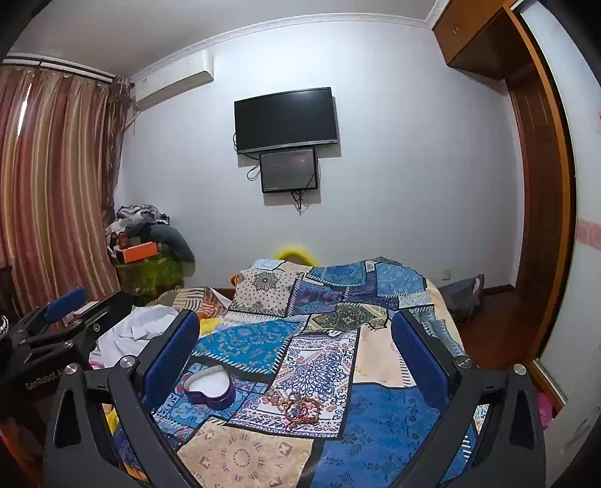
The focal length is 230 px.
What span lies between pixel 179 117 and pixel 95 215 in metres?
1.132

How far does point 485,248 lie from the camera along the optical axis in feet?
4.838

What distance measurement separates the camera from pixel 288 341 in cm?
53.5

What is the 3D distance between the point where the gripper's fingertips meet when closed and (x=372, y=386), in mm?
299

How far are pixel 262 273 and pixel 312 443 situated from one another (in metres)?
0.739

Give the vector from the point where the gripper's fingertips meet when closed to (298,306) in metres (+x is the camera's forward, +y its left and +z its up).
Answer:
(0.709, -0.018, -0.179)

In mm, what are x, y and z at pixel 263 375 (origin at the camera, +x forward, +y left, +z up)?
(431, 62, -266)

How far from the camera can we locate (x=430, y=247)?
157.6cm

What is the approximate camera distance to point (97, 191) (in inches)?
57.70

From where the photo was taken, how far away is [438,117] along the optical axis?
4.331ft

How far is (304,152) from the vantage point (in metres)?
1.502

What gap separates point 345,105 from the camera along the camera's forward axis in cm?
143.6

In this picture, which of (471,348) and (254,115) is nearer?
(471,348)

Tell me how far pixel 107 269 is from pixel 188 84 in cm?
172.5

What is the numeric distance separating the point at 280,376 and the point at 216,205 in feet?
5.221

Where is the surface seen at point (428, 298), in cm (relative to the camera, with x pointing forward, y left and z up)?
(70.1, -47.6, -17.7)

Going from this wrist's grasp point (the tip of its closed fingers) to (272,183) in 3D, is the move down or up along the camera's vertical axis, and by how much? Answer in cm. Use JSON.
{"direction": "up", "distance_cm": 49.7}

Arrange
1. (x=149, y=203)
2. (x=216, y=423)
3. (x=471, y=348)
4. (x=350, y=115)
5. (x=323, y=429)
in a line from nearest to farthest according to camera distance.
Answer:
(x=323, y=429) < (x=216, y=423) < (x=471, y=348) < (x=350, y=115) < (x=149, y=203)

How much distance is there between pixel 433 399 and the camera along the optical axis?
65 millimetres

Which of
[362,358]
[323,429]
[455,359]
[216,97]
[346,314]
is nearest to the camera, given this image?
[455,359]

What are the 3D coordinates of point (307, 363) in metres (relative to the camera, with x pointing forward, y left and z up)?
(0.440, -0.031, -0.239)

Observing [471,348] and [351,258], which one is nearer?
[471,348]

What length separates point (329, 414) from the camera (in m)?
0.276

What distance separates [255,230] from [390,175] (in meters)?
1.090

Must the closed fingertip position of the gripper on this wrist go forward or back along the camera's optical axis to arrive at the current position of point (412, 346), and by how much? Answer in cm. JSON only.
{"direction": "back", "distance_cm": 3.9}

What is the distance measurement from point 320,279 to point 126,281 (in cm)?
159.2

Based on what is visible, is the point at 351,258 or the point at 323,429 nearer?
the point at 323,429
